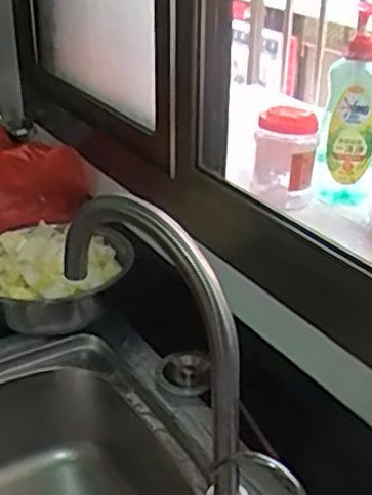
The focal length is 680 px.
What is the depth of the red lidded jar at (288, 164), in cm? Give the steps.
Opposite edges: (292, 106), (278, 207)
Actual size ≈ 14.0 cm
Size in the image = √((292 − 278)² + (207 − 106)²) = 102 px
Distance from the camera = focal length × actual size ÷ size in the image = 680 × 14.0 ÷ 102 = 93.3 cm
